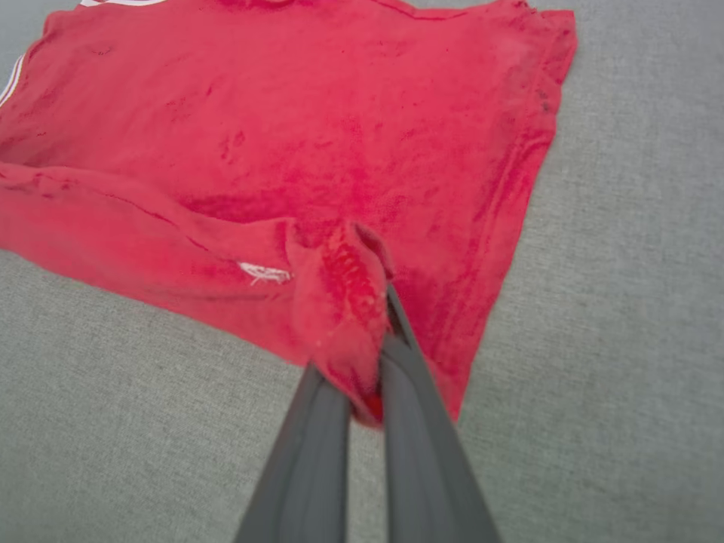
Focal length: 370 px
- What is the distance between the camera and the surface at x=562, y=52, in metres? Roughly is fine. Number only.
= 0.21
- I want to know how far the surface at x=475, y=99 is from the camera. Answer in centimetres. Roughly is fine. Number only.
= 20
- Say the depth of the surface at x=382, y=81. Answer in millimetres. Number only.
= 221
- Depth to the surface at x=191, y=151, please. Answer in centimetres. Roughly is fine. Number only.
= 23
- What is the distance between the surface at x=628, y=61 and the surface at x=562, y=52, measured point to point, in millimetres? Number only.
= 37
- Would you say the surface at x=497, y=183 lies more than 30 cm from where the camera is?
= No.
